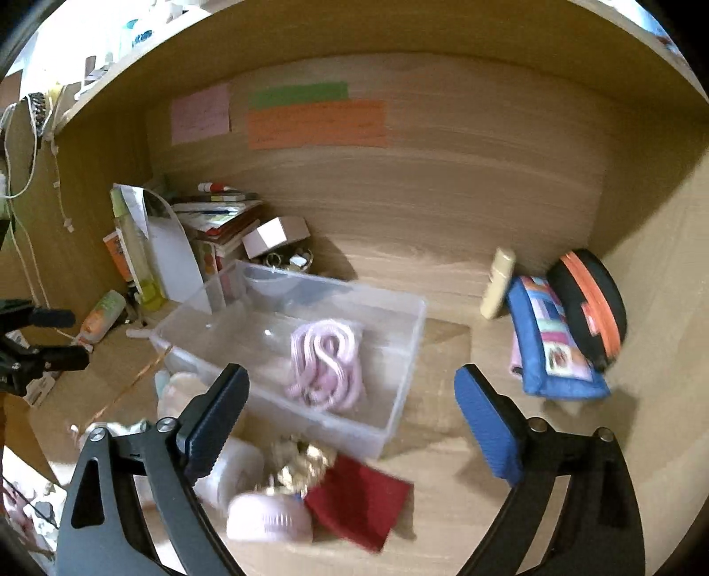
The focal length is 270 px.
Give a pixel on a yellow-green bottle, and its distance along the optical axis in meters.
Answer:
[138,262], 0.331 meters

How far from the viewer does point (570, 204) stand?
0.856ft

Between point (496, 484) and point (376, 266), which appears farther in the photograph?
point (376, 266)

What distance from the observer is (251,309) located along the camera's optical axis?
0.368 metres

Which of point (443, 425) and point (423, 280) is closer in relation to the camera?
point (443, 425)

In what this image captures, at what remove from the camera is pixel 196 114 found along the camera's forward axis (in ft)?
1.054

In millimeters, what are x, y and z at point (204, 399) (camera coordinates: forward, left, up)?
(78, 49, -35)

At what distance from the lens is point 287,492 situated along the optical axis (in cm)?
14.5

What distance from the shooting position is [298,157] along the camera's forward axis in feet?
1.103

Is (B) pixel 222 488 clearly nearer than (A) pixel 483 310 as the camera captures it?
Yes

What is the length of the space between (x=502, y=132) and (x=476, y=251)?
0.543 feet

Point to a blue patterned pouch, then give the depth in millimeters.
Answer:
[554,337], 224 millimeters

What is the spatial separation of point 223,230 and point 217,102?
0.216 m

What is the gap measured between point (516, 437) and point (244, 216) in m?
0.383

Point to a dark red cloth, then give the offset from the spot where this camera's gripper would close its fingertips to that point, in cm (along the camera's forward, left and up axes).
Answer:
(359,505), offset (2.8, -0.5, -11.8)

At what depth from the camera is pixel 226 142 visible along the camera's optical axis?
1.125ft

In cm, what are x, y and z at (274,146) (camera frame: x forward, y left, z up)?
(33.4, 10.8, 20.8)

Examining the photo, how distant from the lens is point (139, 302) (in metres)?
0.373

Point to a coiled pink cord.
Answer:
[326,363]

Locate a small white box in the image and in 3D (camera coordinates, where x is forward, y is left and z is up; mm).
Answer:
(275,235), at (337, 97, 76)

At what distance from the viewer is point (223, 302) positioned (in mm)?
331

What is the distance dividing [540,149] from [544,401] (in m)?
0.298

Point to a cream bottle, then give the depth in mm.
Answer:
(499,284), 306 mm
